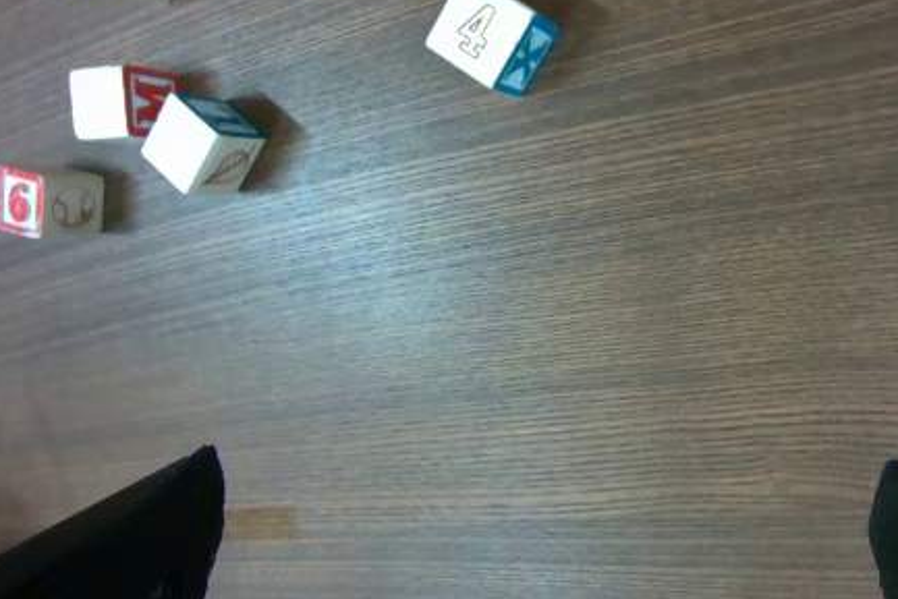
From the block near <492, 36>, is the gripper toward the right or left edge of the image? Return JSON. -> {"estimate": "right"}
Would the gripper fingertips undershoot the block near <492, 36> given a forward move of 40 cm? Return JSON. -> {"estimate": false}
